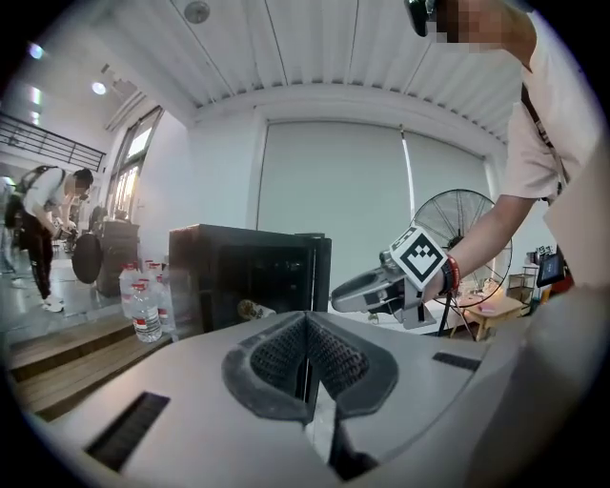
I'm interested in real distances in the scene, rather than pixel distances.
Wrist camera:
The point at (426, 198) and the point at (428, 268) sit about 2.05 m from each other.
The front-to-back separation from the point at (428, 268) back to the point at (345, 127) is 1.45 m.
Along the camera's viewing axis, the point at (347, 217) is 1.60 m out.
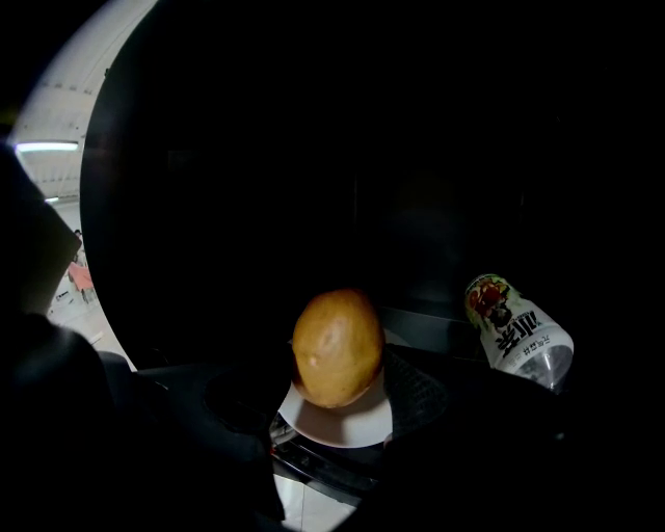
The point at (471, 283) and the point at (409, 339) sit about 0.15 m from each other.
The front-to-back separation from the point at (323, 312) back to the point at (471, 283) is 0.12 m.
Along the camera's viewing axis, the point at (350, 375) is 0.08 m out.
